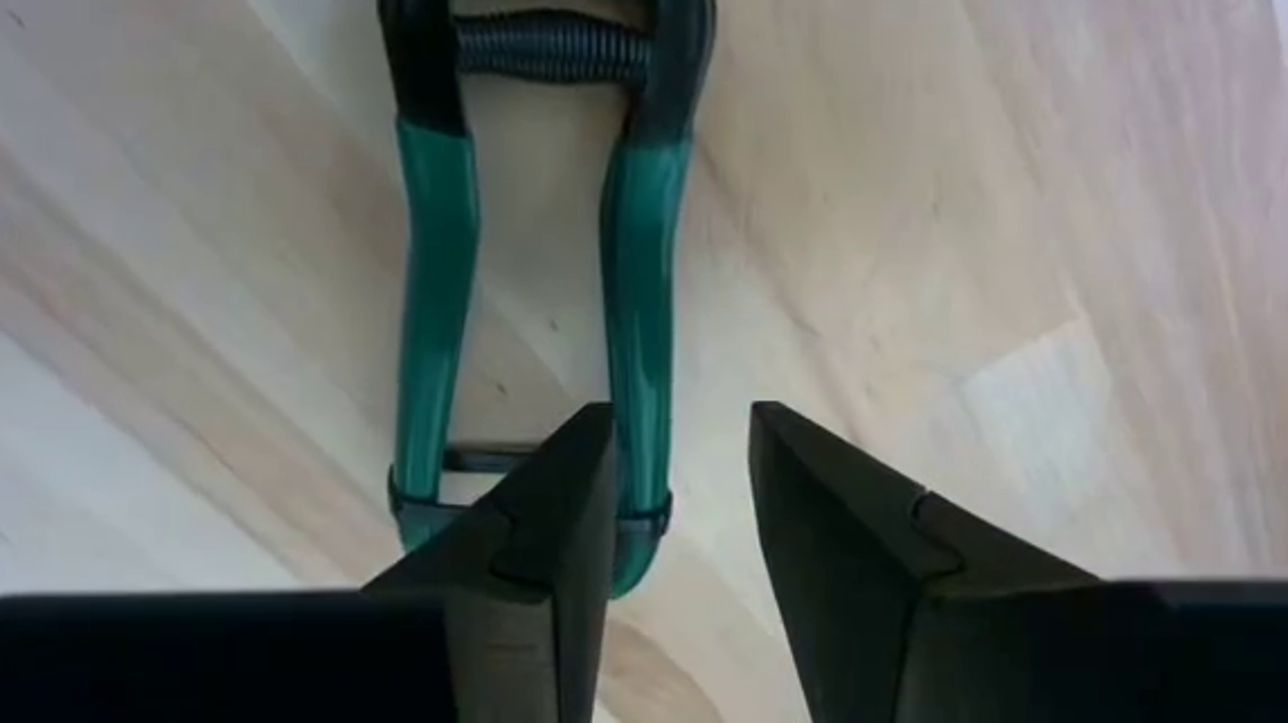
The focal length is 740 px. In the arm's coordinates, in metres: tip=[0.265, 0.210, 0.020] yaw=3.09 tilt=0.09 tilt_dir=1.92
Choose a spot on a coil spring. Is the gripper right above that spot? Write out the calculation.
Coil spring: at (532, 46)
Where the gripper would land: (683, 372)
Gap right in the picture ≈ -0.023 m
Gap up in the picture ≈ 0.054 m
Picture right, in the arm's axes = (cos(yaw), sin(yaw)) = (cos(3.09), sin(3.09)) = (-0.999, 0.052)
Picture up, in the arm's axes = (-sin(yaw), cos(yaw)) = (-0.052, -0.999)
Move = gap right · picture right + gap up · picture up = -0.023 · (-0.999, 0.052) + 0.054 · (-0.052, -0.999) = (0.020, -0.055) m
Goal = tip + move = (0.265, 0.210) + (0.020, -0.055) = (0.285, 0.155) m
Distance to move = √(0.020² + (-0.055)²) = 0.059 m
Lined up (within 0.02 m)? 0.059 ≥ 0.02, so no
